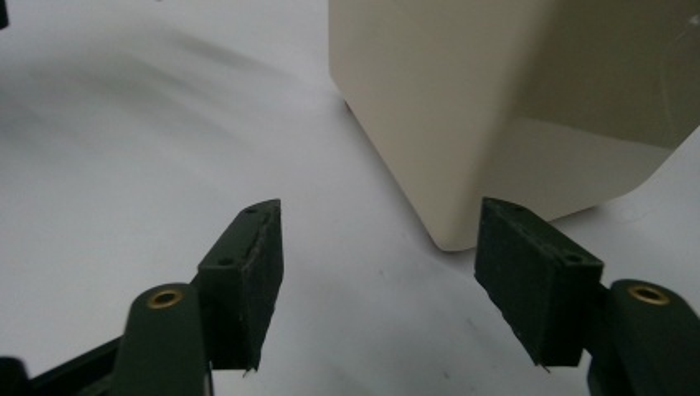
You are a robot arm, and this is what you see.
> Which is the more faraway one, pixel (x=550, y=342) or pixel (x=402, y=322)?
Pixel (x=402, y=322)
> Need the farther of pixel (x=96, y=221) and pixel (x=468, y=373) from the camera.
Pixel (x=96, y=221)
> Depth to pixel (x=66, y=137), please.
About 23.7 cm
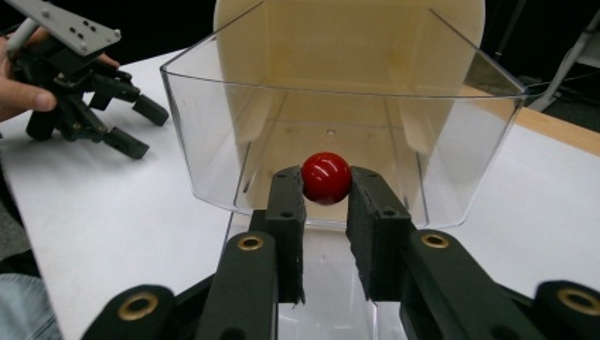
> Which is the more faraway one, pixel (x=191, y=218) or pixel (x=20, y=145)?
Pixel (x=20, y=145)
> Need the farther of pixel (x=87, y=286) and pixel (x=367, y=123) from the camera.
Pixel (x=87, y=286)
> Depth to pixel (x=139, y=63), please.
About 52.1 cm
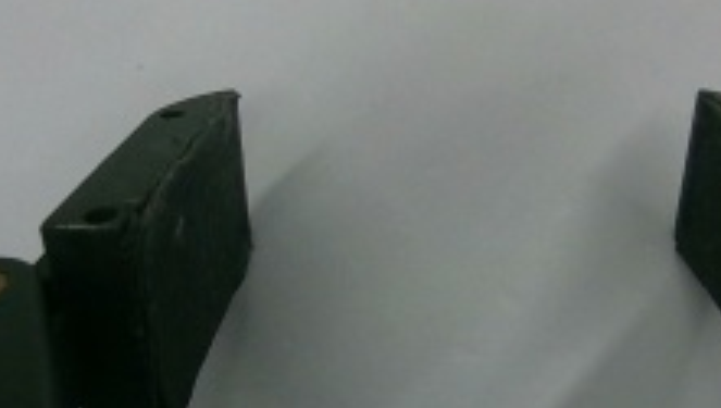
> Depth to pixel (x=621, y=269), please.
About 10.3 cm
